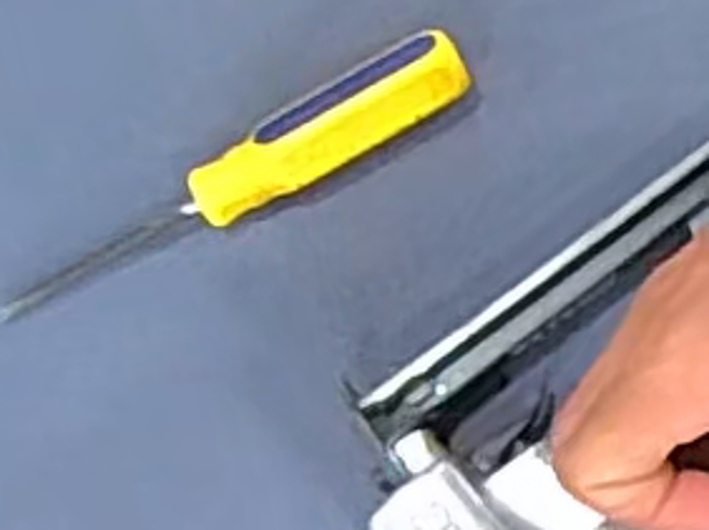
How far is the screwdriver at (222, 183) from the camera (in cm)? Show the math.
Opposite edges: (0, 321), (463, 54)
True size across the view ~ 20.5 cm
Apparent size = sqrt((463 - 0)**2 + (321 - 54)**2) = 534 px
Focal length ~ 1480 px
Depth = focal length * true size / apparent size = 1480 * 20.5 / 534 = 56.8 cm
